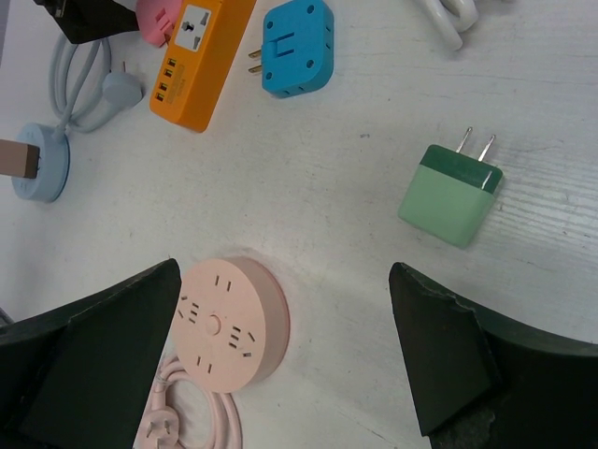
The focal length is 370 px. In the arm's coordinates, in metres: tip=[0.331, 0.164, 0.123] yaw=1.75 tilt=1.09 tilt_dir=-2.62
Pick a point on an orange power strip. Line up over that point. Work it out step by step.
Orange power strip: pixel (210, 27)
Spot straight below the gripper: (378, 270)
Error right in the picture ≈ -0.119 m
Error up in the picture ≈ 0.189 m
Picture right, in the arm's axes = (cos(yaw), sin(yaw)) = (cos(1.75), sin(1.75)) = (-0.178, 0.984)
Picture up, in the arm's axes = (-sin(yaw), cos(yaw)) = (-0.984, -0.178)
Move = error right × picture right + error up × picture up = -0.119 × (-0.178, 0.984) + 0.189 × (-0.984, -0.178) = (-0.165, -0.151) m
Goal = tip + move = (0.331, 0.164) + (-0.165, -0.151) = (0.166, 0.013) m
Distance to move = √((-0.165)² + (-0.151)²) = 0.224 m
Lined up before moving (within 0.02 m)? 0.224 ≥ 0.02, so no
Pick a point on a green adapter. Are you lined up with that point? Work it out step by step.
Green adapter: pixel (449, 198)
Spot straight below the gripper: (378, 270)
Error right in the picture ≈ 0.051 m
Error up in the picture ≈ 0.038 m
Picture right, in the arm's axes = (cos(yaw), sin(yaw)) = (cos(1.75), sin(1.75)) = (-0.178, 0.984)
Picture up, in the arm's axes = (-sin(yaw), cos(yaw)) = (-0.984, -0.178)
Move = error right × picture right + error up × picture up = 0.051 × (-0.178, 0.984) + 0.038 × (-0.984, -0.178) = (-0.046, 0.043) m
Goal = tip + move = (0.331, 0.164) + (-0.046, 0.043) = (0.285, 0.207) m
Distance to move = √((-0.046)² + 0.043²) = 0.063 m
Lined up (within 0.02 m)? 0.063 ≥ 0.02, so no
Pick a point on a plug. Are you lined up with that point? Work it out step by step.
Plug: pixel (297, 47)
Spot straight below the gripper: (378, 270)
Error right in the picture ≈ -0.048 m
Error up in the picture ≈ 0.158 m
Picture right, in the arm's axes = (cos(yaw), sin(yaw)) = (cos(1.75), sin(1.75)) = (-0.178, 0.984)
Picture up, in the arm's axes = (-sin(yaw), cos(yaw)) = (-0.984, -0.178)
Move = error right × picture right + error up × picture up = -0.048 × (-0.178, 0.984) + 0.158 × (-0.984, -0.178) = (-0.147, -0.075) m
Goal = tip + move = (0.331, 0.164) + (-0.147, -0.075) = (0.184, 0.089) m
Distance to move = √((-0.147)² + (-0.075)²) = 0.165 m
Lined up (within 0.02 m)? 0.165 ≥ 0.02, so no
